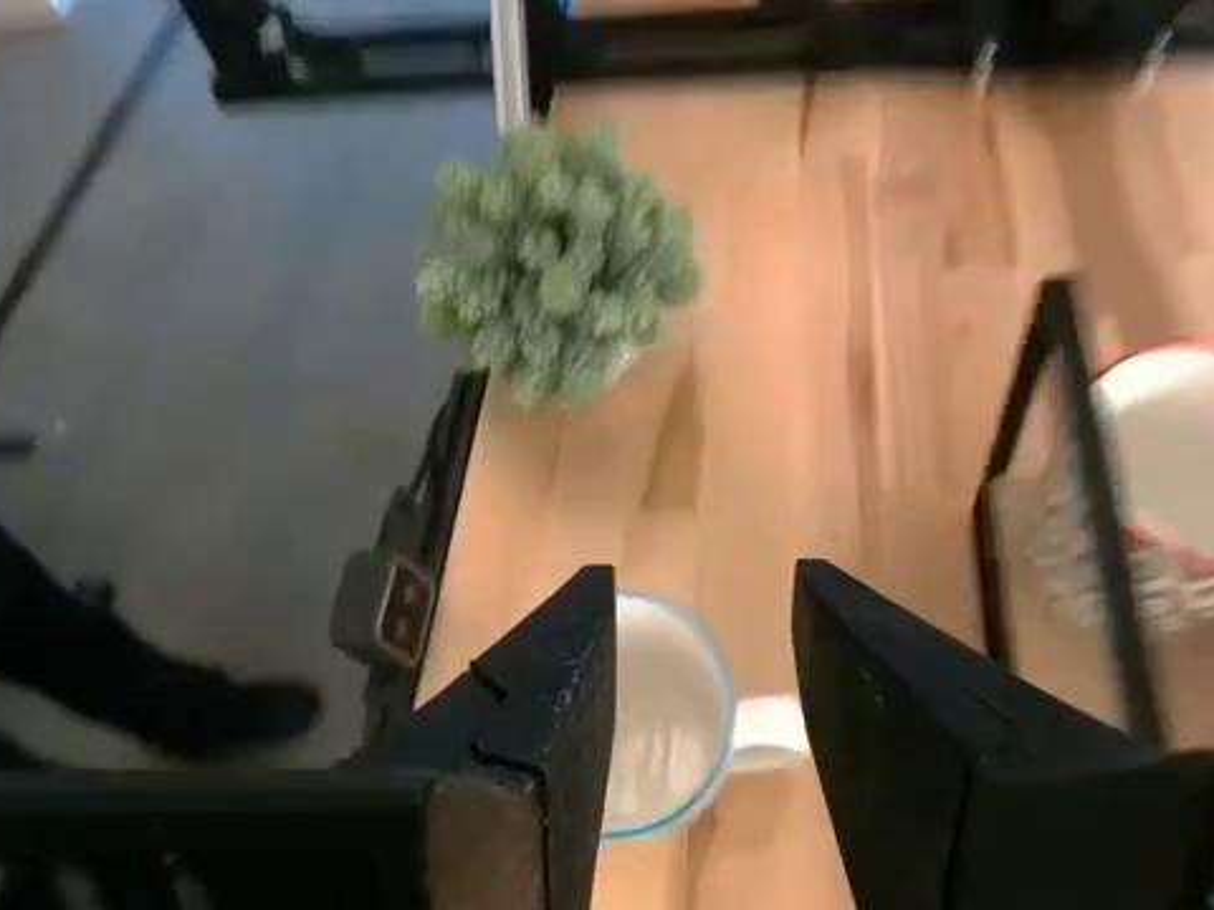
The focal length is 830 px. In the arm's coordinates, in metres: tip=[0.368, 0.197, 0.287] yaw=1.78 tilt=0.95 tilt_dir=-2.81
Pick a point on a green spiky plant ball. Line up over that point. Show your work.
Green spiky plant ball: pixel (557, 254)
Where the gripper would land: (762, 867)
Gap right in the image: about -0.070 m
Gap up in the image: about 0.240 m
Image right, in the arm's axes = (cos(yaw), sin(yaw)) = (cos(1.78), sin(1.78)) = (-0.208, 0.978)
Image up, in the arm's axes = (-sin(yaw), cos(yaw)) = (-0.978, -0.208)
Move = gap right * image right + gap up * image up = -0.070 * (-0.208, 0.978) + 0.240 * (-0.978, -0.208) = (-0.220, -0.118) m
Goal = tip + move = (0.368, 0.197) + (-0.220, -0.118) = (0.148, 0.079) m
Distance to move = sqrt((-0.220)^2 + (-0.118)^2) = 0.250 m
Lined up before the move (within 0.02 m)? 0.250 >= 0.02, so no
